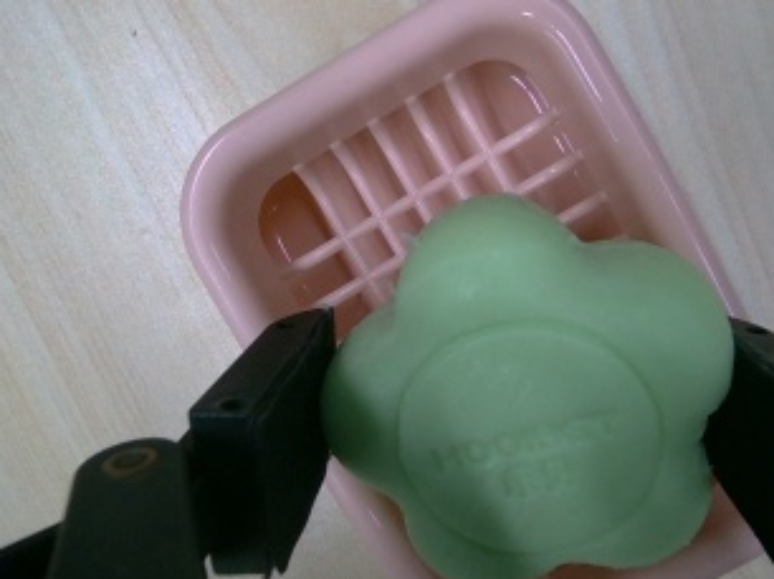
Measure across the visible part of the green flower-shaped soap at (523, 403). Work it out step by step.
Physical size: about 5.3 cm
Edge pixels: (348, 341), (710, 470)
Size in the image = sqrt((710 - 348)^2 + (470 - 341)^2) = 384 px
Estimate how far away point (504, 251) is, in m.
0.067
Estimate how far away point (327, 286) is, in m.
0.120
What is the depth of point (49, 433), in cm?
14.0
